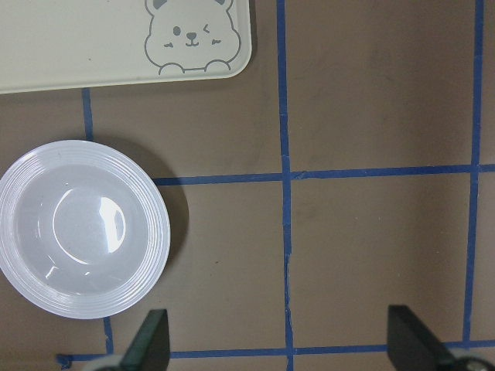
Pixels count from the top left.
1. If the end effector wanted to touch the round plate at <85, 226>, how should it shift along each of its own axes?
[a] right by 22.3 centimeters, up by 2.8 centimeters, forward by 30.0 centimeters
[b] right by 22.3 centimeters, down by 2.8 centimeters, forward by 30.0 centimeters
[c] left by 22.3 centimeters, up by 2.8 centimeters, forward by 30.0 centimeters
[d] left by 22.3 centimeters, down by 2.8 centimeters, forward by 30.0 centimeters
[d] left by 22.3 centimeters, down by 2.8 centimeters, forward by 30.0 centimeters
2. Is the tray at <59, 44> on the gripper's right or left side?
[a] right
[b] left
[b] left
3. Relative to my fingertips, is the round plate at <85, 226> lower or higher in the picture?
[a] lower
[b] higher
[b] higher
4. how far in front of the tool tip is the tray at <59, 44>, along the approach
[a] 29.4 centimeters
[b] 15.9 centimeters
[a] 29.4 centimeters
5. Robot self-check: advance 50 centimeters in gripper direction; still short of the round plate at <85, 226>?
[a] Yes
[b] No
[b] No
